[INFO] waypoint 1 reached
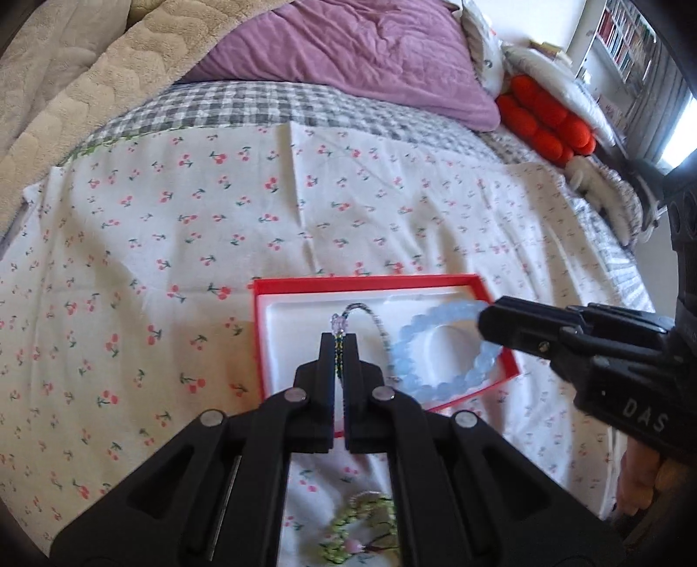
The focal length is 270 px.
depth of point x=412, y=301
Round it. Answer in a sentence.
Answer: From the viewpoint of this photo, point x=412, y=301 is 7 inches away.
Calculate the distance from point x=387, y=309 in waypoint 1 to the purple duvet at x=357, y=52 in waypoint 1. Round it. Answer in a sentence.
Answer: As the crow flies, point x=387, y=309 in waypoint 1 to the purple duvet at x=357, y=52 in waypoint 1 is 21 inches.
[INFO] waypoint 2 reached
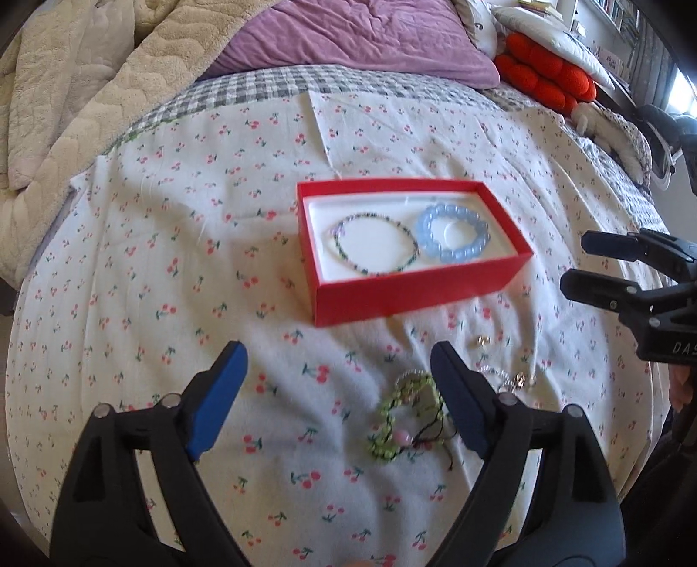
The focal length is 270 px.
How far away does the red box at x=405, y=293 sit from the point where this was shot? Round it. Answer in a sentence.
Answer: Measured from the camera, the red box at x=405, y=293 is 7 inches away.
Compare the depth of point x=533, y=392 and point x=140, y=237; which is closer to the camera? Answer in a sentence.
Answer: The nearer to the camera, of point x=533, y=392 and point x=140, y=237, is point x=533, y=392.
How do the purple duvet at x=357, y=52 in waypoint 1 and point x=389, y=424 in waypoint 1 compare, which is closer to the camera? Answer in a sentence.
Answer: Of point x=389, y=424 in waypoint 1 and the purple duvet at x=357, y=52 in waypoint 1, the one nearer the lens is point x=389, y=424 in waypoint 1.
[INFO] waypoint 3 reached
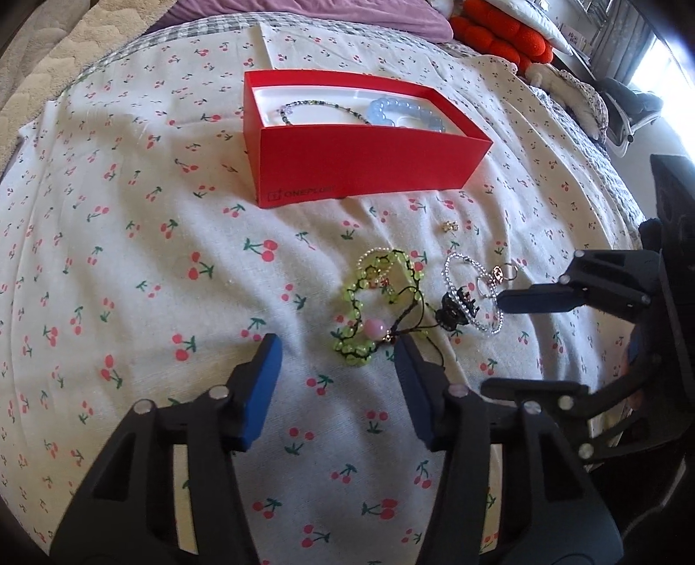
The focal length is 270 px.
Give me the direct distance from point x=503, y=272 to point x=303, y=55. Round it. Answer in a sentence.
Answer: Point x=503, y=272 and point x=303, y=55 sit about 13 inches from each other.
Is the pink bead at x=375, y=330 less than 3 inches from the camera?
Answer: no
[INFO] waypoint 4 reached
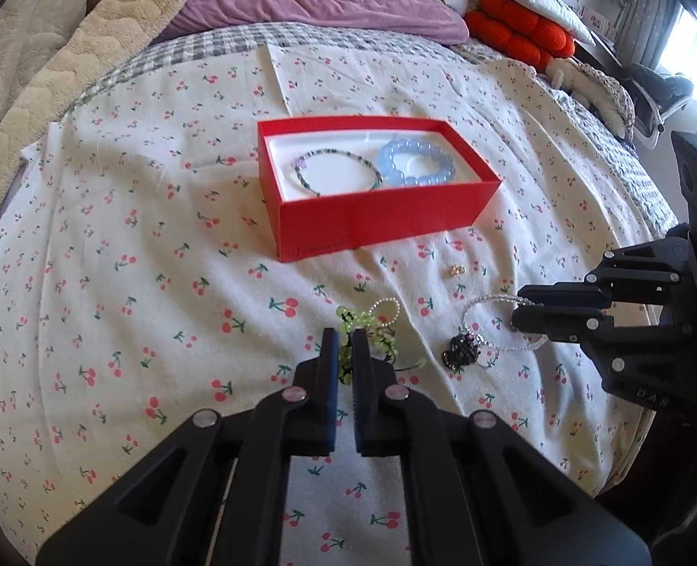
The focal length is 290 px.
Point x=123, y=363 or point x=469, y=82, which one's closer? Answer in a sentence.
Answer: Of the two, point x=469, y=82 and point x=123, y=363, the one nearest the camera is point x=123, y=363.
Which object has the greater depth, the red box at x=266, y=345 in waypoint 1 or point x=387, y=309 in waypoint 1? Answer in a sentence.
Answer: Of the red box at x=266, y=345 in waypoint 1 and point x=387, y=309 in waypoint 1, the more distant from the viewpoint is point x=387, y=309 in waypoint 1.
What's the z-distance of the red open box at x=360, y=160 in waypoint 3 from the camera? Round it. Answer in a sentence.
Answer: The red open box at x=360, y=160 in waypoint 3 is at a depth of 6 inches.
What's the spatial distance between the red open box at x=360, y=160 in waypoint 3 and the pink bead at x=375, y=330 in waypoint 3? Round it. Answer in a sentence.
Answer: The estimated distance from the pink bead at x=375, y=330 in waypoint 3 to the red open box at x=360, y=160 in waypoint 3 is 4 inches.
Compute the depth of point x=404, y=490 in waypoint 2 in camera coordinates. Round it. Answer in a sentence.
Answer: In camera coordinates, point x=404, y=490 in waypoint 2 has a depth of 5 inches.
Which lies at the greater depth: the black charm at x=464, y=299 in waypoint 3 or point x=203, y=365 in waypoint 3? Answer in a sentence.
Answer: Measured from the camera, the farther of the black charm at x=464, y=299 in waypoint 3 and point x=203, y=365 in waypoint 3 is the black charm at x=464, y=299 in waypoint 3.
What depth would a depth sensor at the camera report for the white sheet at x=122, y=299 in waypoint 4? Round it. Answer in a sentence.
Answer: In camera coordinates, the white sheet at x=122, y=299 in waypoint 4 has a depth of 6 inches.
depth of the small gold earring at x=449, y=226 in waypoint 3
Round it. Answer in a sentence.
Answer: Relative to the camera, the small gold earring at x=449, y=226 in waypoint 3 sits at a depth of 7 inches.
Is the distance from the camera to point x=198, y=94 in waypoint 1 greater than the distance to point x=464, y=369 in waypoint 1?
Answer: yes
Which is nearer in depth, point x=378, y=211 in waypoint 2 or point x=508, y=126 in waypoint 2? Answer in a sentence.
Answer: In the comparison between point x=378, y=211 in waypoint 2 and point x=508, y=126 in waypoint 2, the closer to the camera is point x=378, y=211 in waypoint 2.
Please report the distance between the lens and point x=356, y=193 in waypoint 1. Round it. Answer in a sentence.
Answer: The distance between the lens and point x=356, y=193 in waypoint 1 is 11 inches.
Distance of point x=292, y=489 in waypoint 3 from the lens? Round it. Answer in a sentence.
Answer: The distance from the camera to point x=292, y=489 in waypoint 3 is 4 inches.
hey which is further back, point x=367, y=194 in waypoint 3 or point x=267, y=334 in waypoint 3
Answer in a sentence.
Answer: Comparing point x=267, y=334 in waypoint 3 and point x=367, y=194 in waypoint 3, the more distant object is point x=367, y=194 in waypoint 3.
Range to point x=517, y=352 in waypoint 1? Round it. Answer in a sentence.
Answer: Point x=517, y=352 in waypoint 1 has a depth from the camera of 9 inches.
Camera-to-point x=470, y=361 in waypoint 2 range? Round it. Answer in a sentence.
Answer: The z-distance from the camera to point x=470, y=361 in waypoint 2 is 7 inches.
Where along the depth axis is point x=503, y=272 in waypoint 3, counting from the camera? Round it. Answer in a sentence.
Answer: Looking through the camera, point x=503, y=272 in waypoint 3 is about 7 inches away.
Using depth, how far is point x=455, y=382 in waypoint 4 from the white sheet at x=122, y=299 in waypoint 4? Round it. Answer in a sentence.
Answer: Measured point to point, point x=455, y=382 in waypoint 4 and the white sheet at x=122, y=299 in waypoint 4 are 9 inches apart.
